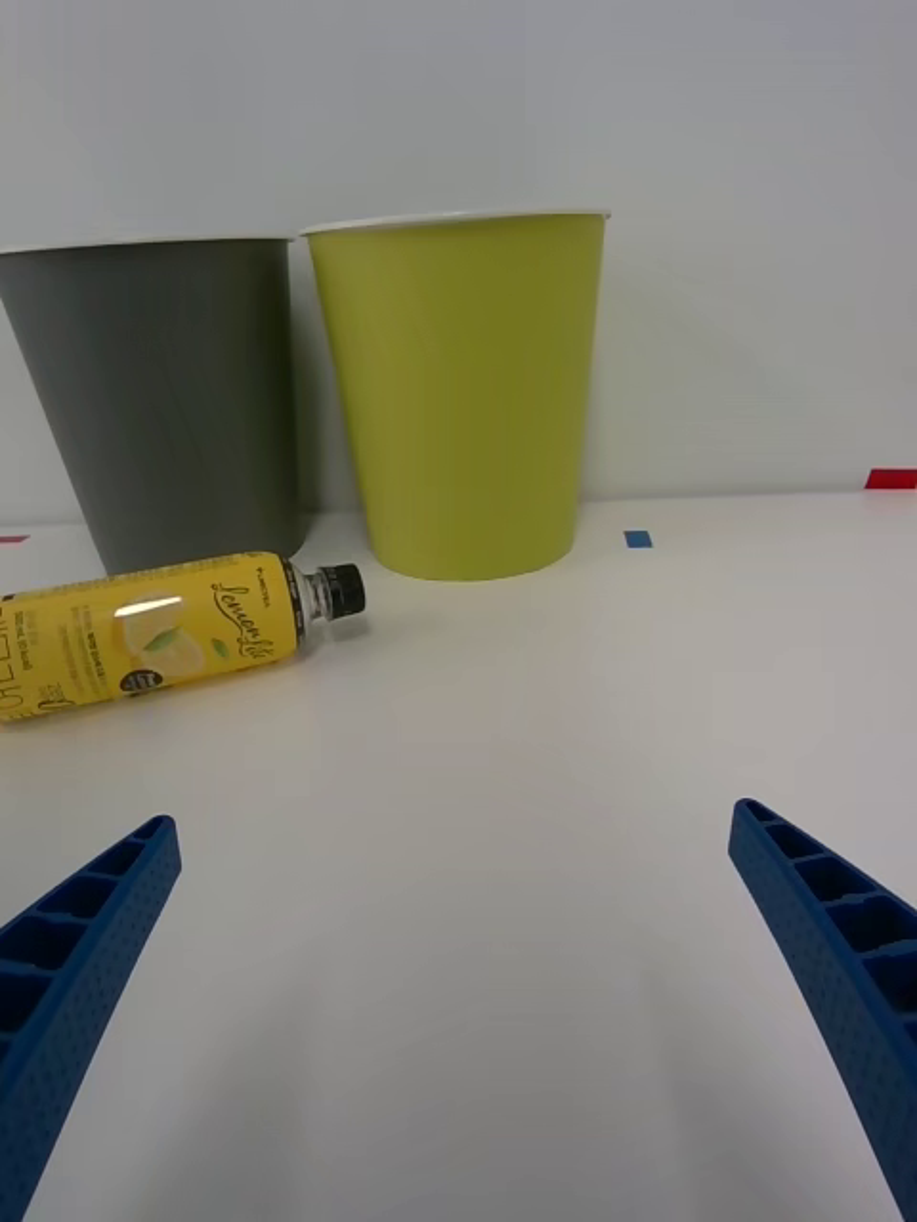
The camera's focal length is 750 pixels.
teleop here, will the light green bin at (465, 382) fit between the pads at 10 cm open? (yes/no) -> no
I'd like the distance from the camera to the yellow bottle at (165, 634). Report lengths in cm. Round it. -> about 38 cm
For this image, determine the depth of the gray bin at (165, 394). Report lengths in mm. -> about 478 mm
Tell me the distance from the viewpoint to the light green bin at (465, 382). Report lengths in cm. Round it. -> about 46 cm
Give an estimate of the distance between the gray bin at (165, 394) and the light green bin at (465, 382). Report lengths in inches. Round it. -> about 8 in
